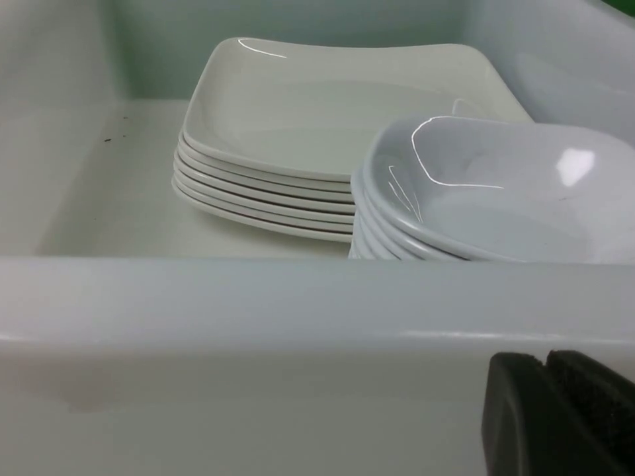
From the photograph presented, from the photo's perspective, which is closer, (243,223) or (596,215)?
(596,215)

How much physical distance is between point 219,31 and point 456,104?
9.04 inches

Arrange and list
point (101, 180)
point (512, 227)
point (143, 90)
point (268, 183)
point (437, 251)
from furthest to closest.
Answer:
point (143, 90)
point (101, 180)
point (268, 183)
point (512, 227)
point (437, 251)

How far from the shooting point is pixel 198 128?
0.40 meters

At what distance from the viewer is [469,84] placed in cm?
49.6

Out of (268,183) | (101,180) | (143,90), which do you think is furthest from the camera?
(143,90)

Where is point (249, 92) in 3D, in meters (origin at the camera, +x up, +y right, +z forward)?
(0.117, -0.054, 0.480)

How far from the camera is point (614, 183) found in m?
0.26

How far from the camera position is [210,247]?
37.9cm

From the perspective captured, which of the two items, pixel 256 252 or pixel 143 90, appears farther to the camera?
pixel 143 90

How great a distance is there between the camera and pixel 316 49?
53.5 cm

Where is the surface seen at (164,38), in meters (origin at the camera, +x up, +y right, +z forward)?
(0.184, -0.141, 0.550)

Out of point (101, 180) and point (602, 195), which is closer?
point (602, 195)

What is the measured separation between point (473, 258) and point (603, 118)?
20.6 centimetres

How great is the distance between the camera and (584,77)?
14.81 inches

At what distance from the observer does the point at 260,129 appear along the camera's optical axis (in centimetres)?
43.6

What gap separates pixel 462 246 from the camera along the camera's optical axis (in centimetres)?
20.0

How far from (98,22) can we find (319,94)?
19.7cm

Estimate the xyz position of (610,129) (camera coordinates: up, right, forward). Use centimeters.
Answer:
(6.2, 16.6, 34.4)

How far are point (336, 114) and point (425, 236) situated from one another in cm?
28.2

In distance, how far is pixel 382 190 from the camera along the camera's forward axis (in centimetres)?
23.4

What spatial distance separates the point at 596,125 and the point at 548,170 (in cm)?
10.7

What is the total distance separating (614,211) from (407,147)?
90 millimetres
